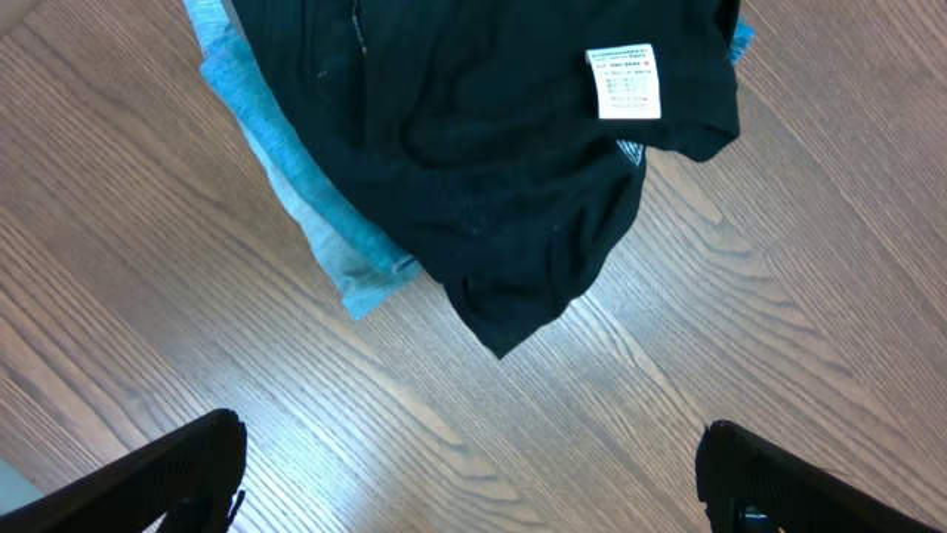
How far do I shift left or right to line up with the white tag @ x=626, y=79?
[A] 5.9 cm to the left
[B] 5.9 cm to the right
B
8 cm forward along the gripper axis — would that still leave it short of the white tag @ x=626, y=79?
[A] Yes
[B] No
A
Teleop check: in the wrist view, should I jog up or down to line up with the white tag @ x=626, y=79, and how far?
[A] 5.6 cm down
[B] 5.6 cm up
B
